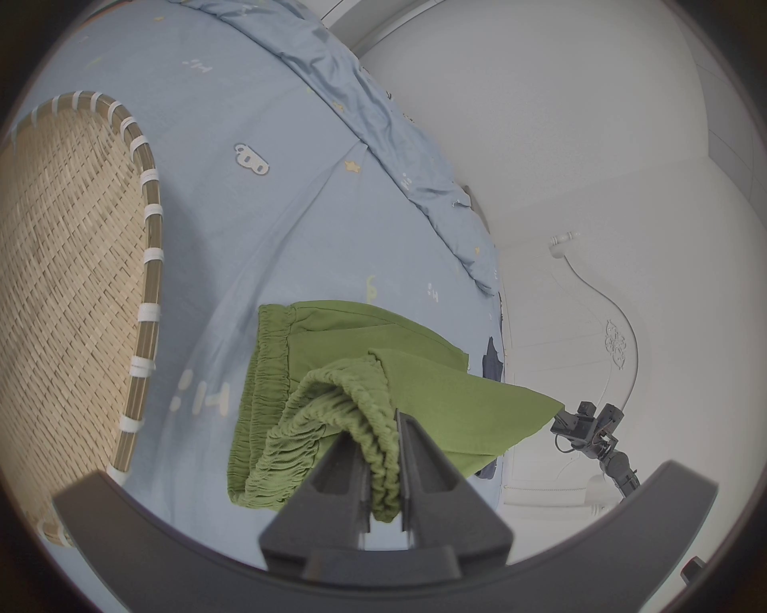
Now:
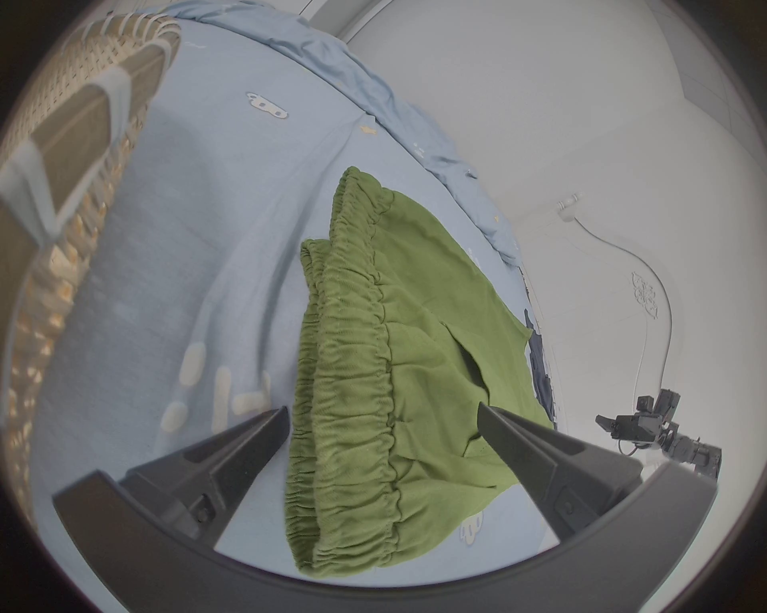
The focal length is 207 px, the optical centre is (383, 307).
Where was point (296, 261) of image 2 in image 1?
[254, 318]
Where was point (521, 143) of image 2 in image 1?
[529, 171]
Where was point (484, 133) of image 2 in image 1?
[495, 156]
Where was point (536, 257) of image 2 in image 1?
[518, 287]
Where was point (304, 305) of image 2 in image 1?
[251, 349]
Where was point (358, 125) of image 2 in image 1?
[342, 163]
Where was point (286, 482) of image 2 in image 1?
[228, 443]
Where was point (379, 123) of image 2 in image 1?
[371, 152]
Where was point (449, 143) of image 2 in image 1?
[445, 171]
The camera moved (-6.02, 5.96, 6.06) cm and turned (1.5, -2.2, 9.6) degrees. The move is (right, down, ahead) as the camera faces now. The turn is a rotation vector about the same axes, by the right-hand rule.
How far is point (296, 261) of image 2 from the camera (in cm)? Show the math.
In image 1: (254, 318)
Lens distortion: too large to triangulate
Depth ≈ 10.8 cm
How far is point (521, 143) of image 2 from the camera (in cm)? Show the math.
In image 1: (529, 171)
Lens distortion: too large to triangulate
Depth ≈ 106.1 cm
